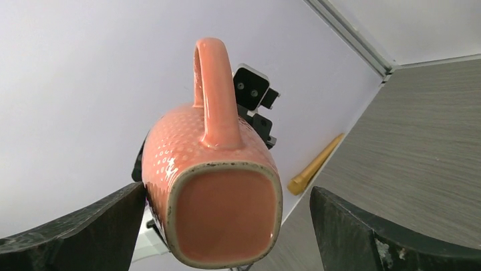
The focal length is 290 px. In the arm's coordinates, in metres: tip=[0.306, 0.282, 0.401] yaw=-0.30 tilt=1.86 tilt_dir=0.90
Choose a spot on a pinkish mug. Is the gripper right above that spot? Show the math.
Pinkish mug: at (211, 176)
Where the gripper would land: (225, 191)
Error right in the image: about 0.015 m, ignoring height (the point only appears left of the landing spot because of the viewpoint)
Error up in the image: about -0.030 m, ignoring height (the point only appears above the landing spot because of the viewpoint)
Image right, in the arm's axes = (cos(yaw), sin(yaw)) = (cos(-0.30), sin(-0.30)) = (0.955, -0.296)
Image up, in the arm's axes = (-sin(yaw), cos(yaw)) = (0.296, 0.955)
Move = error right * image right + error up * image up = 0.015 * (0.955, -0.296) + (-0.030) * (0.296, 0.955) = (0.005, -0.033) m
Target = tip + move = (0.306, 0.282) + (0.005, -0.033) = (0.311, 0.249) m
Distance to move = sqrt(0.005^2 + (-0.033)^2) = 0.033 m
Lined up (within 0.02 m)? 0.033 >= 0.02, so no
